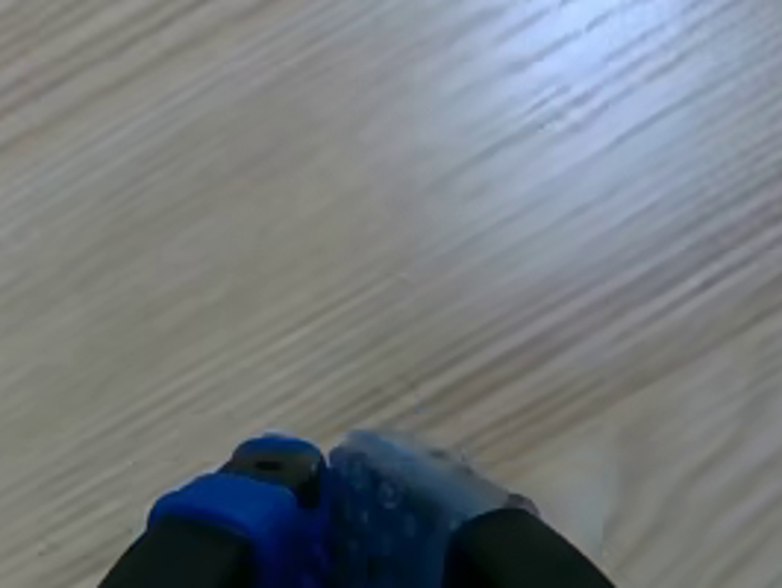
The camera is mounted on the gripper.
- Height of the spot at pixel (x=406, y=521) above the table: 0.07 m
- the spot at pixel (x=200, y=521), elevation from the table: 0.07 m
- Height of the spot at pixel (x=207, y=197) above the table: 0.00 m
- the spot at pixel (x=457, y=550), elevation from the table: 0.07 m
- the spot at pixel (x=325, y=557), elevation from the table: 0.05 m
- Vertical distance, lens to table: 0.17 m
